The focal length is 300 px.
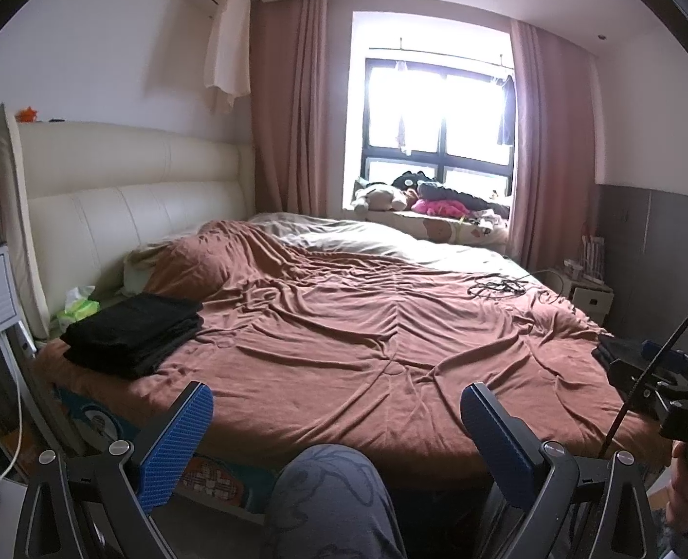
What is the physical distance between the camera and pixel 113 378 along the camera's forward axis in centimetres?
43.6

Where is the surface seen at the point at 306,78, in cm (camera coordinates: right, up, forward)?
(-23.6, 135.4, 168.1)

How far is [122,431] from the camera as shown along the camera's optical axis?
421mm

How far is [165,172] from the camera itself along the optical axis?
1141 millimetres

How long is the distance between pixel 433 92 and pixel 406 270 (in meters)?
2.062

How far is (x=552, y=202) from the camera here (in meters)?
1.622

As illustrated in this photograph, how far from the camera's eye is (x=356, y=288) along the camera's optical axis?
100.1cm

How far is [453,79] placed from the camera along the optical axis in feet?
7.218

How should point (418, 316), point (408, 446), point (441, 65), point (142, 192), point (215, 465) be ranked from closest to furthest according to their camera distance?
point (408, 446), point (215, 465), point (418, 316), point (142, 192), point (441, 65)

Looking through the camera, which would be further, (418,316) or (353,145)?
(353,145)

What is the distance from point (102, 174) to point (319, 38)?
5.431 feet

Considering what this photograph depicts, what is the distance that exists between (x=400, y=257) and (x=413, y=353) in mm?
767

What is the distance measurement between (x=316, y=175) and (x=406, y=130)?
1011 millimetres

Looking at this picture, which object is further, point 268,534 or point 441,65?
point 441,65

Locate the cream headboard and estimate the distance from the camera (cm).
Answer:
[137,192], 96.6 cm

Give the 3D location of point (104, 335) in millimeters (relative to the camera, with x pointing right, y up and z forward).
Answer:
(-480, -105, 453)

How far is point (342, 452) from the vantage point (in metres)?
0.333

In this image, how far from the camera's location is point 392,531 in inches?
8.95
